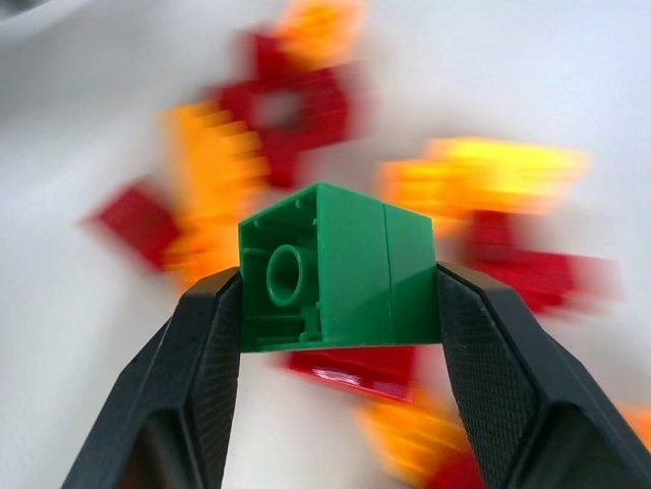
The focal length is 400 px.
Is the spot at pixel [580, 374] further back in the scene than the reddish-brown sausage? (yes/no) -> Can't see any reddish-brown sausage.
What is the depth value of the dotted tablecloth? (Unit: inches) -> Not in frame.
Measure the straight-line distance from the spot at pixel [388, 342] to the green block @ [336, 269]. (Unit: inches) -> 0.8
